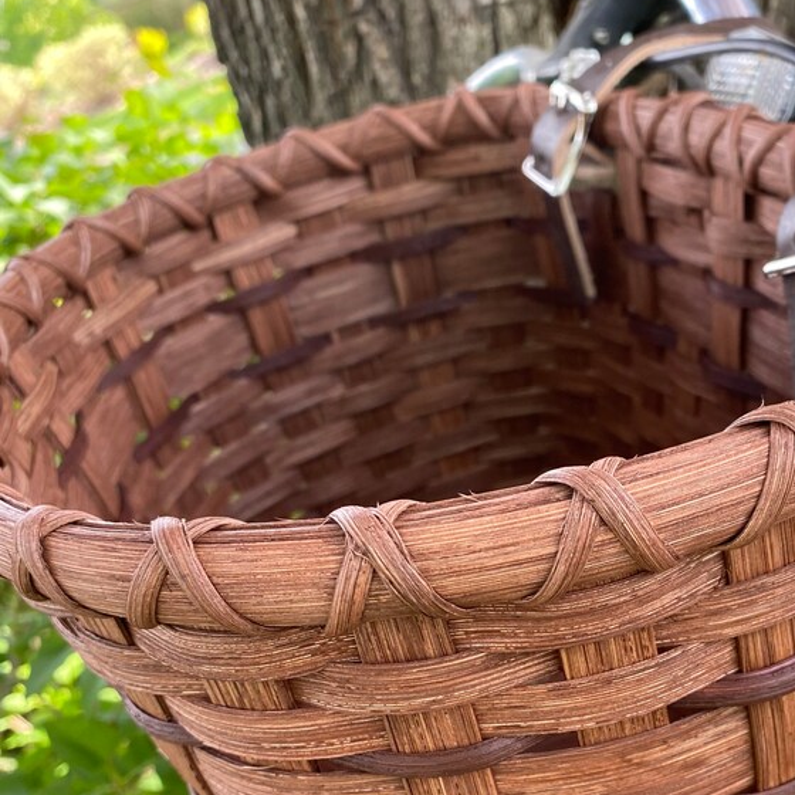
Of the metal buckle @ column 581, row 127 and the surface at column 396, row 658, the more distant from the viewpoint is the metal buckle @ column 581, row 127.
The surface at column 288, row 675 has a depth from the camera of 331 millimeters.
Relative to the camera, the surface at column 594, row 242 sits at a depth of 558 millimeters.
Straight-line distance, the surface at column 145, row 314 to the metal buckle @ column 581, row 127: 150 millimeters.
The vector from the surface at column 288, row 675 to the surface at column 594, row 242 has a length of 275 millimeters.
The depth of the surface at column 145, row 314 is 502 millimeters.
